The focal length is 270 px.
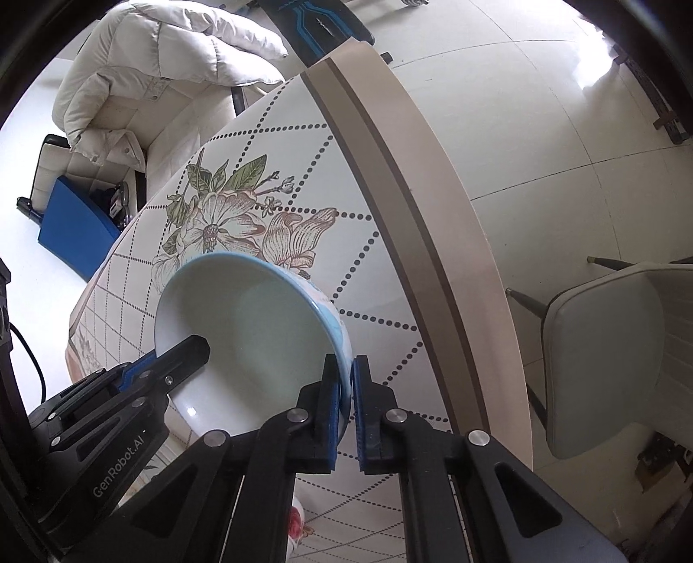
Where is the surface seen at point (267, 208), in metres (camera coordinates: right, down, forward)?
(-0.051, -0.057, 0.166)

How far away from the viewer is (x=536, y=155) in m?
0.640

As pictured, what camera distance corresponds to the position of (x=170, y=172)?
1.944ft

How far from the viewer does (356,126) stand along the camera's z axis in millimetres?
138

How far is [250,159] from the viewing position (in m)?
0.164

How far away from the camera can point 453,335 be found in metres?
0.143

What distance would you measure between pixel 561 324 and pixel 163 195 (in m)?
0.588

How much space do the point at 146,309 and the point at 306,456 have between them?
0.887 ft

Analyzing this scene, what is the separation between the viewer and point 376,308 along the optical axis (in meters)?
0.155

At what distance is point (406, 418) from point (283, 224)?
135 millimetres

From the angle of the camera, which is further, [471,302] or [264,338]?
[264,338]

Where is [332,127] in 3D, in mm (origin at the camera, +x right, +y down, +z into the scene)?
(-7, -103, 143)

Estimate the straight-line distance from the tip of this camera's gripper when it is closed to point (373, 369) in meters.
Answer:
0.038

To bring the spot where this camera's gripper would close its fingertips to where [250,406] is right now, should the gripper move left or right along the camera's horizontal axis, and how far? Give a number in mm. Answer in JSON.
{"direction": "left", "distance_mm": 61}

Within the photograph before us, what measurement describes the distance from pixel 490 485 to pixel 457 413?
0.114 m

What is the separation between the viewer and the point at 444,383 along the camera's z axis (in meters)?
0.149

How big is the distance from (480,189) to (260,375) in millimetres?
857

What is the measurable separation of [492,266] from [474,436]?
0.315 ft

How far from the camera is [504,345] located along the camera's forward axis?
0.436 ft

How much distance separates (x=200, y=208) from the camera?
18.6 centimetres

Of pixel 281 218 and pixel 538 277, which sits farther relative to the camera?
pixel 538 277

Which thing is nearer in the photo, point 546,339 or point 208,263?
point 208,263

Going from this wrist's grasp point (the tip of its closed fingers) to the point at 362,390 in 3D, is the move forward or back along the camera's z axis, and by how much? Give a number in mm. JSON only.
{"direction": "back", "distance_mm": 35}

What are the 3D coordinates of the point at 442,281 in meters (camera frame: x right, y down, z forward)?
(0.054, -0.007, 0.140)

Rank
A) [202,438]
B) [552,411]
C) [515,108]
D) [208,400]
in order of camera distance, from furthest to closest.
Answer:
[515,108], [552,411], [208,400], [202,438]

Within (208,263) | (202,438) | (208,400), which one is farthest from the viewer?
(208,400)

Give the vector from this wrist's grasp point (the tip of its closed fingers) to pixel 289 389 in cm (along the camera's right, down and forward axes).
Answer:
(-3.6, 2.5, 3.1)
